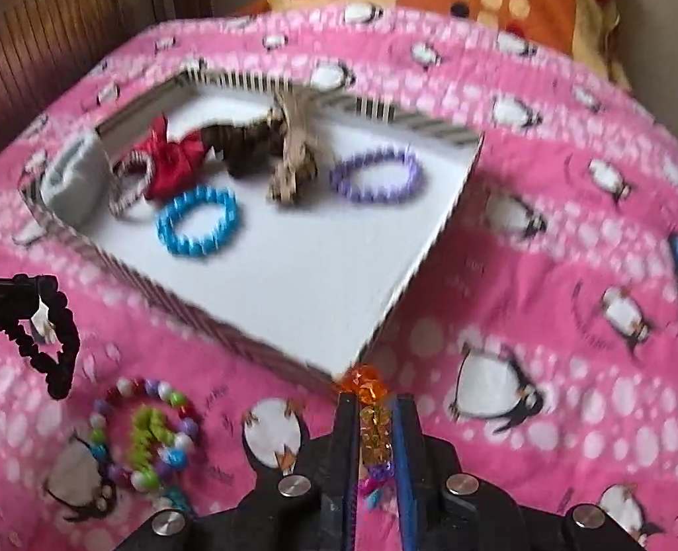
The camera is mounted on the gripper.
How far apart are the point at 381,420 and the point at 520,245 in real space, point to point?
A. 197mm B. 374mm
A. 197mm
In this photo, does the point at 475,489 lie less than 150mm from the point the shot was taken from?
A. Yes B. No
A. Yes
Guess how far the point at 381,420 is from the lens.
A. 63mm B. 33mm C. 18mm D. 120mm
D. 120mm
Estimate how far from the lens the point at 84,145 is.
A. 565mm B. 284mm
B. 284mm
Looking at this photo, is the point at 520,245 farther from the camera than the point at 159,495?
A. No B. Yes
B. Yes
What is the true 3D distance from the point at 168,8 to the point at 475,489?
A. 520mm B. 981mm C. 276mm
B. 981mm
The point at 168,8 is how far from the camera?
A. 2374mm B. 1580mm C. 699mm D. 1051mm
C. 699mm
How far does the point at 433,190 lie from the point of view of this shot?
A. 175mm B. 297mm C. 504mm D. 856mm
B. 297mm
